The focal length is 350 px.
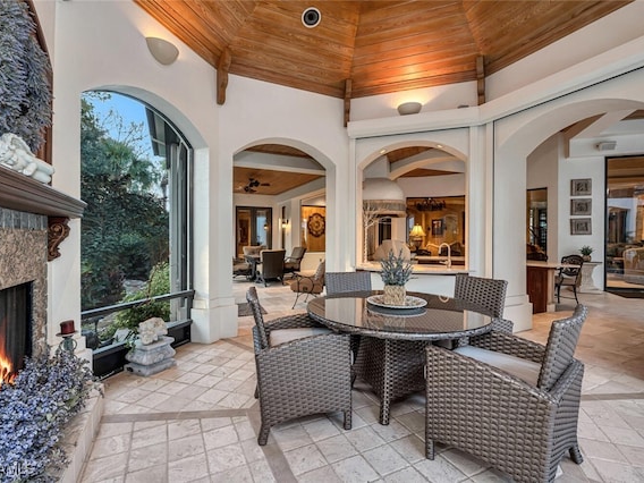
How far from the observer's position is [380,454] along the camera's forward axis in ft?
6.92

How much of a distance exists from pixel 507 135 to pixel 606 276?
5.92 m

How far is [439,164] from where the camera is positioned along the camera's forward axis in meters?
8.22

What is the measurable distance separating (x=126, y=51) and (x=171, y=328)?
2.84m

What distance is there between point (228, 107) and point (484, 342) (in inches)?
153

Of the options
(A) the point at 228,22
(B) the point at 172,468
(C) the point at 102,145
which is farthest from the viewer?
(A) the point at 228,22

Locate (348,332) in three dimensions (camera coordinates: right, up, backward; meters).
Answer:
(0.18, -0.62, -2.37)

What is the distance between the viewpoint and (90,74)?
2.76 meters

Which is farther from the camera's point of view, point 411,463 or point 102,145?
point 102,145

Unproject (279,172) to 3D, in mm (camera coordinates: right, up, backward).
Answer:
(-1017, 1637, -8287)

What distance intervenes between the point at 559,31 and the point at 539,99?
0.75m

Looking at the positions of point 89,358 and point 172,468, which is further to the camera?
point 89,358

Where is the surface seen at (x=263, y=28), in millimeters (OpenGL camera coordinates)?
(-709, 2579, -4211)

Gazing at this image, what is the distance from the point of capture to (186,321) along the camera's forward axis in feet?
14.0

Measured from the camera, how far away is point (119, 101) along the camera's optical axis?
3.38 meters

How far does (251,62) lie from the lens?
14.7ft

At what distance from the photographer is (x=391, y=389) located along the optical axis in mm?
2517

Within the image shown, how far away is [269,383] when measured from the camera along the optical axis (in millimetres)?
2216

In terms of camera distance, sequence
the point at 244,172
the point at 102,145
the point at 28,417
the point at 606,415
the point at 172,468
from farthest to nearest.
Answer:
1. the point at 244,172
2. the point at 102,145
3. the point at 606,415
4. the point at 172,468
5. the point at 28,417

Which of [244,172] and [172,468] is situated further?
[244,172]

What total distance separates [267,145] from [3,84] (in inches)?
186

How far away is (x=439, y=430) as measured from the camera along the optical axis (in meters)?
2.01

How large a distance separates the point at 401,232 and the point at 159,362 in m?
7.15
